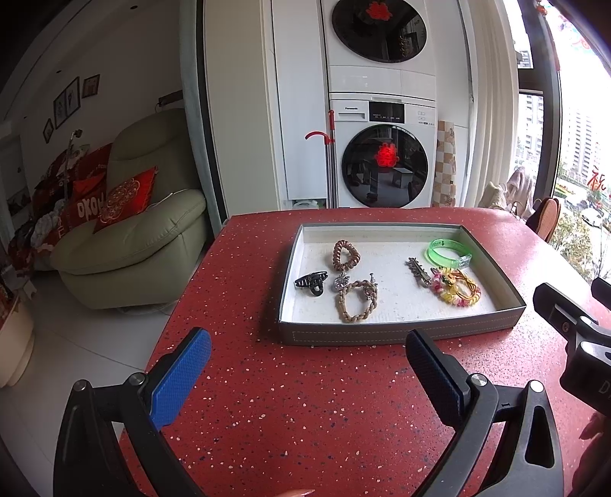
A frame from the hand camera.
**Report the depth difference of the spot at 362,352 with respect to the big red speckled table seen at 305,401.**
about 3.8 centimeters

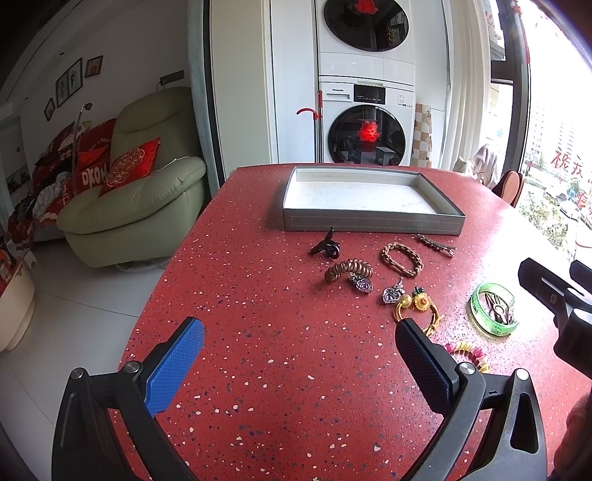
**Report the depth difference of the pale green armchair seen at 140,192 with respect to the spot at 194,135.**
about -35.9 centimeters

